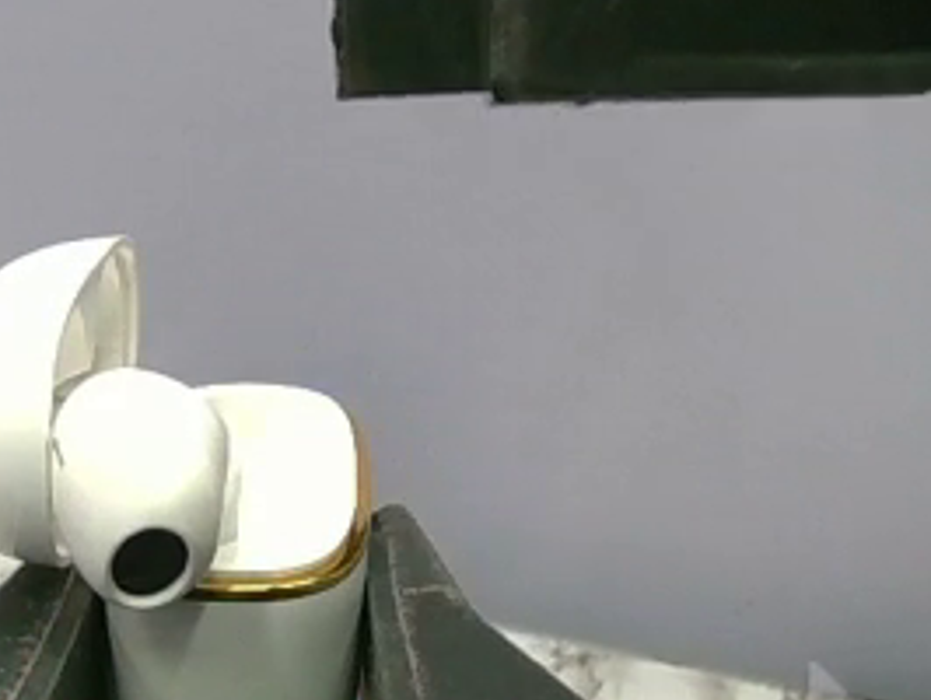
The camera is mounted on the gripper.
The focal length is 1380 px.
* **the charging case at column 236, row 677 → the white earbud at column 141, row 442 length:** 0.8 inches.
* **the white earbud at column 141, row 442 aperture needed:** 0.5 inches.
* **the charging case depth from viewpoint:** 4.2 inches.
